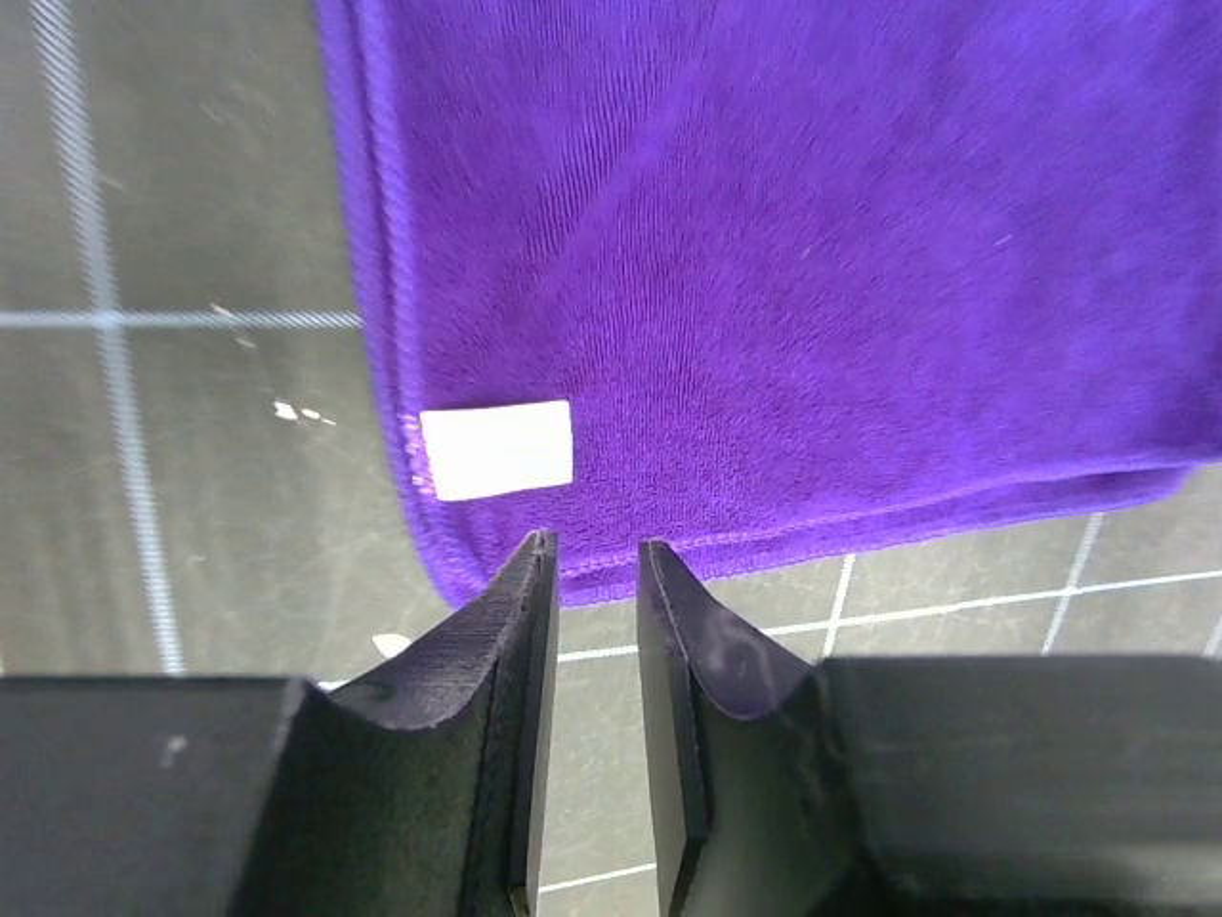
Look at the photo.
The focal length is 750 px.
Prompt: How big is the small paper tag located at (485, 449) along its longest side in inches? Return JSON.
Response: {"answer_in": 1.5}

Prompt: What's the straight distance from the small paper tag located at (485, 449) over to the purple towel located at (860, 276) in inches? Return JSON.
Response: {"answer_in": 4.6}

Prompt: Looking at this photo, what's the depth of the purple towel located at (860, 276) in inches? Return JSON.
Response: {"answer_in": 8.4}

